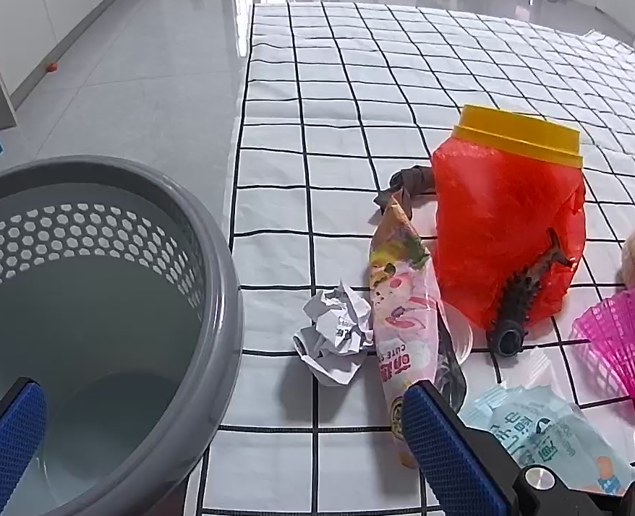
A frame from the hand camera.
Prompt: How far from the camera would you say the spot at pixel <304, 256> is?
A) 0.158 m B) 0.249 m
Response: B) 0.249 m

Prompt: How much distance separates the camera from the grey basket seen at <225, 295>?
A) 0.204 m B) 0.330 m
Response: A) 0.204 m

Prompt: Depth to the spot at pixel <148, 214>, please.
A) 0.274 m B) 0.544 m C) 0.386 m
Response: A) 0.274 m

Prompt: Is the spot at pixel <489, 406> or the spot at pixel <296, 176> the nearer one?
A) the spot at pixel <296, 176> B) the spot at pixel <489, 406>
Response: B) the spot at pixel <489, 406>

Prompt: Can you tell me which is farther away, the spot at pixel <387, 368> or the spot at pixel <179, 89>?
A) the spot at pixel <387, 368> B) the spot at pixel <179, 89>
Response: B) the spot at pixel <179, 89>

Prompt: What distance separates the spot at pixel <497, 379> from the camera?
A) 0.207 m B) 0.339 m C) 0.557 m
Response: A) 0.207 m

